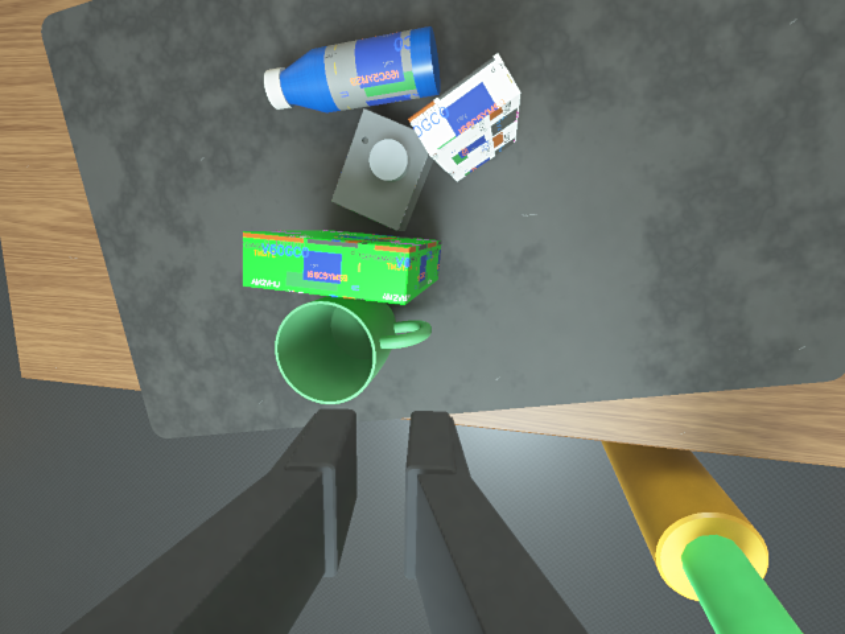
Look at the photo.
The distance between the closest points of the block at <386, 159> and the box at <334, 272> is 0.5cm.
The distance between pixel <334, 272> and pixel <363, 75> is 16.9cm.
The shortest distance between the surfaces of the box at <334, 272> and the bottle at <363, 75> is 9.7cm.
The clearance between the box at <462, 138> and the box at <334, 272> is 5.2cm.
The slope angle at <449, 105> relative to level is 0°.
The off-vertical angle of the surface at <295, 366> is 1°.
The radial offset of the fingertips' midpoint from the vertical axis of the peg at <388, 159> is 12.7cm.
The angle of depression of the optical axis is 75°.
